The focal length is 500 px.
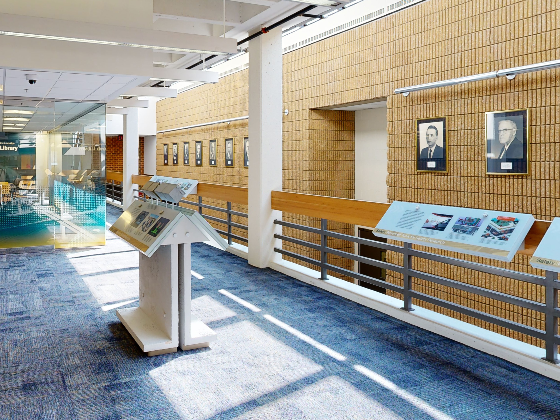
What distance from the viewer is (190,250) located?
417 cm

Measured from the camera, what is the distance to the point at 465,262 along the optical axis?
423cm

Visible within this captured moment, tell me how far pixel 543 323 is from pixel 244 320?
12.1 feet

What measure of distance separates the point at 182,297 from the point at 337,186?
19.5ft

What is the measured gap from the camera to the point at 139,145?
17982 mm

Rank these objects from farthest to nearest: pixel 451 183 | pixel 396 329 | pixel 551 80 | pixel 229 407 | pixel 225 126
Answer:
pixel 225 126 > pixel 451 183 > pixel 551 80 > pixel 396 329 > pixel 229 407

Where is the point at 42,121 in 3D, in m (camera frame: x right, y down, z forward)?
(-4.06, -1.50, 7.97)

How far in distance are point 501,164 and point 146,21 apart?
15.4 feet

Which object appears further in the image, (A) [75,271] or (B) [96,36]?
(A) [75,271]

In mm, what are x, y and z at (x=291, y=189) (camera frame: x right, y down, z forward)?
(128, -406, 10115)

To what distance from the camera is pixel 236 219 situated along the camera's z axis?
9980 mm

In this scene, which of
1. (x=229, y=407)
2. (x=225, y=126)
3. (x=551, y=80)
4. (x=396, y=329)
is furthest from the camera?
(x=225, y=126)

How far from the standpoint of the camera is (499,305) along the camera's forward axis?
22.1 feet

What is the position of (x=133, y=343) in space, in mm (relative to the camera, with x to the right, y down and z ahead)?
(-1250, 1117, 4104)

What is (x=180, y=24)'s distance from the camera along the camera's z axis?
7.55 meters

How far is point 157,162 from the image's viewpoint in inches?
679

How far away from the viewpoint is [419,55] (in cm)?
752

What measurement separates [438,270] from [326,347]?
4096 millimetres

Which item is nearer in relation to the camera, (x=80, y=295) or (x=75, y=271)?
(x=80, y=295)

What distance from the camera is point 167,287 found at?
4.04m

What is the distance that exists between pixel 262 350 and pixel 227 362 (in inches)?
14.4

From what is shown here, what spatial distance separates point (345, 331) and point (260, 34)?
4137mm
